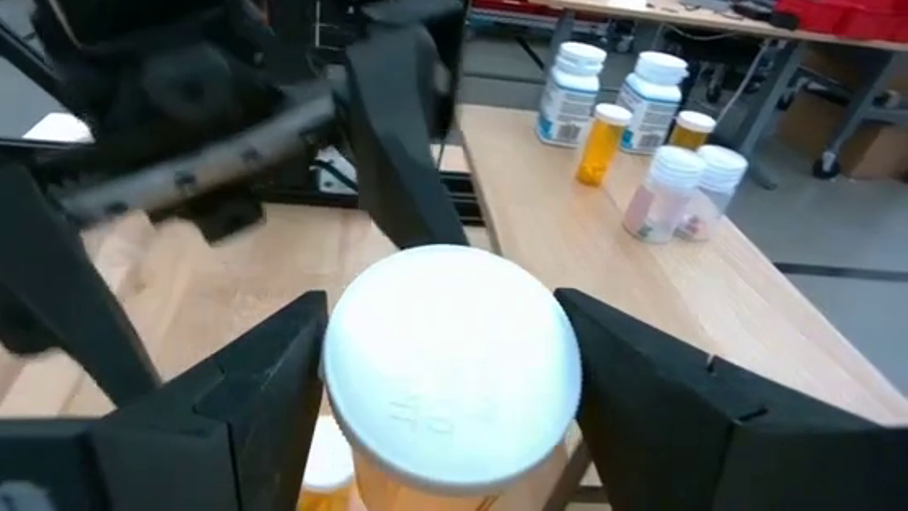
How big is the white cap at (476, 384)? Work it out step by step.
True size: about 4.4 cm
Edges: (344, 295), (560, 440)
Size in the image = sqrt((560 - 344)^2 + (440 - 295)^2) = 260 px
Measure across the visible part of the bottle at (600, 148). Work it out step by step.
True size: about 6.4 cm
Edges: (588, 184), (615, 106)
Size in the image = sqrt((615 - 588)^2 + (184 - 106)^2) = 83 px
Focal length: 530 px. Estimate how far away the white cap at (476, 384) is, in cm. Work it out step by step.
Distance = focal length * true size / size in the image = 530 * 4.4 / 260 = 9.0 cm
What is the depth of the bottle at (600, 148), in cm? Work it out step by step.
Distance = focal length * true size / size in the image = 530 * 6.4 / 83 = 40.9 cm
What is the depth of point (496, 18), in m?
4.241
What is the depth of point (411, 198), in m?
0.144
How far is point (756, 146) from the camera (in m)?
3.113
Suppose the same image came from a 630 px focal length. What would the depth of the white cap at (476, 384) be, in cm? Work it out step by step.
Distance = focal length * true size / size in the image = 630 * 4.4 / 260 = 10.7 cm
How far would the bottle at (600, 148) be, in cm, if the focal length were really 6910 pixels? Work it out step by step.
Distance = focal length * true size / size in the image = 6910 * 6.4 / 83 = 532.8 cm
